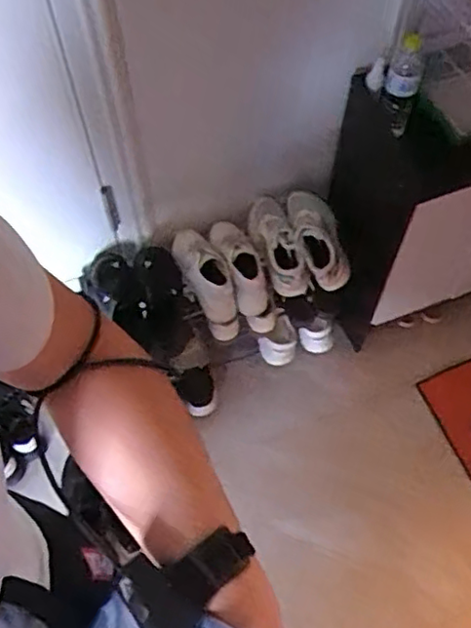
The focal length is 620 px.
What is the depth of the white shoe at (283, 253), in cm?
150.0
